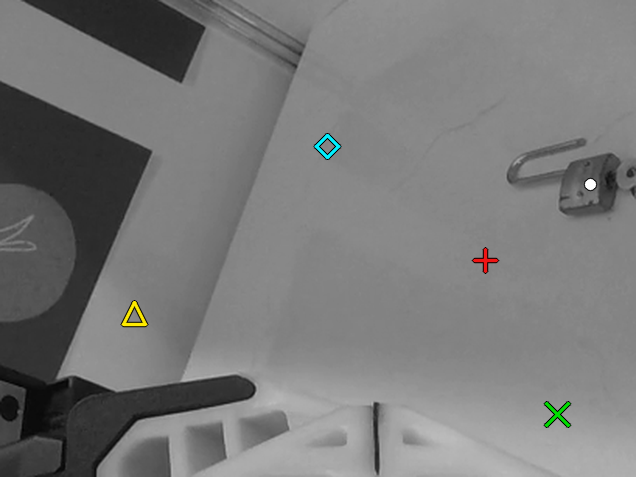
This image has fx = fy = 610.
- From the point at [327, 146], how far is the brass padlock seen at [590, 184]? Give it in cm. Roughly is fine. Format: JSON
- {"estimate_cm": 39}
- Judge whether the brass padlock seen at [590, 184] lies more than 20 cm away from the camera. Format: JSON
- {"estimate": true}
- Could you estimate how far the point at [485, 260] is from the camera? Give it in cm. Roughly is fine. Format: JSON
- {"estimate_cm": 36}
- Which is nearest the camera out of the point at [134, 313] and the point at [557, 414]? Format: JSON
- {"estimate": "point at [557, 414]"}
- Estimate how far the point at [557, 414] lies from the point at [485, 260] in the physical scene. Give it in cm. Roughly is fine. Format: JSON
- {"estimate_cm": 11}
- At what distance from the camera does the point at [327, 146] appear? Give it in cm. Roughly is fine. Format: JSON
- {"estimate_cm": 66}
